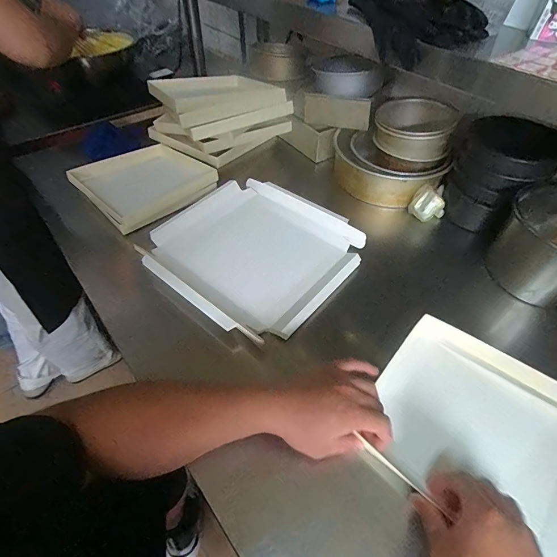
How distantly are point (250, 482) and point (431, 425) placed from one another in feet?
0.795

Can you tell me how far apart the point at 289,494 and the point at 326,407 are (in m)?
0.126

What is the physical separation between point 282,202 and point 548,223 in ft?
1.593

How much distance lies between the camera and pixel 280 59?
3.002ft

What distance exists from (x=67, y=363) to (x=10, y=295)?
444mm

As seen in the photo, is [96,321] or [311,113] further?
[96,321]

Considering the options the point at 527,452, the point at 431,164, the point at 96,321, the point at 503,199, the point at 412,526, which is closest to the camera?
the point at 412,526

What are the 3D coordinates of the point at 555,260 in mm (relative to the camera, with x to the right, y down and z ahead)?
(448, -29, 552)

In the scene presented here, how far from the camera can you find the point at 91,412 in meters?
0.390

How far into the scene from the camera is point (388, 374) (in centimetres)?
47.6

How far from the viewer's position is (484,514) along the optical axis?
310mm

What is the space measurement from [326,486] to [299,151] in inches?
28.46

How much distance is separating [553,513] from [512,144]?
1.866 feet

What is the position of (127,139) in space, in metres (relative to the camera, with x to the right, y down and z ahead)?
(-0.409, -0.377, 0.927)

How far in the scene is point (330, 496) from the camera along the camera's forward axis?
1.289 ft

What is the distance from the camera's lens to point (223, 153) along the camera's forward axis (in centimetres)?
78.3

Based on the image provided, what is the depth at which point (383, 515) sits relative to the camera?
0.372 meters

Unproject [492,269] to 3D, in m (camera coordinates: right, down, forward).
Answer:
(0.384, -0.017, 0.613)

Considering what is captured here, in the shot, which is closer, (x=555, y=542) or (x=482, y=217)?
(x=555, y=542)

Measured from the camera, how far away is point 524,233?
570 mm

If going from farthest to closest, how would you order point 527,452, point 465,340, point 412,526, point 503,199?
point 503,199 → point 465,340 → point 527,452 → point 412,526

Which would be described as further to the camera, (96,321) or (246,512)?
(96,321)

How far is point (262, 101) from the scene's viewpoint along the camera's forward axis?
2.221 feet
